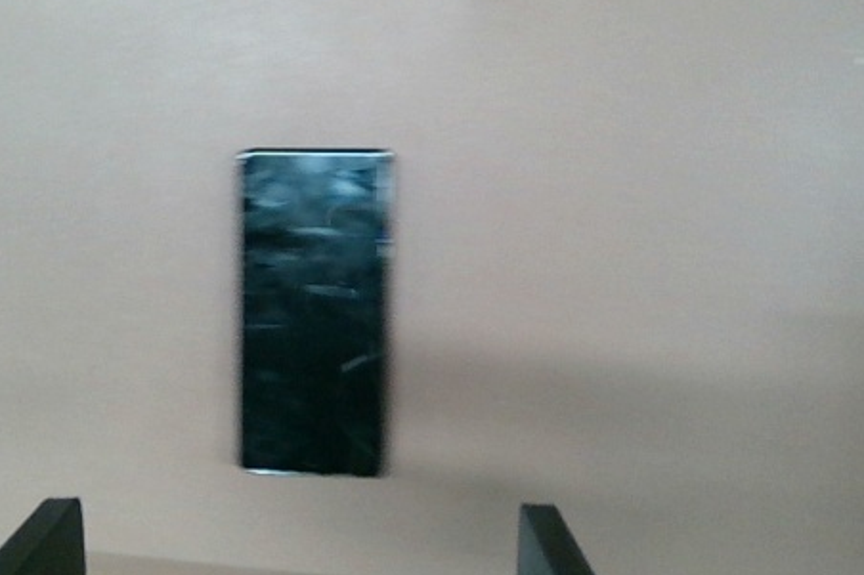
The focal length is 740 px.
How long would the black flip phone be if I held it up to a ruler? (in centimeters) 15.9
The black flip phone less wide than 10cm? yes
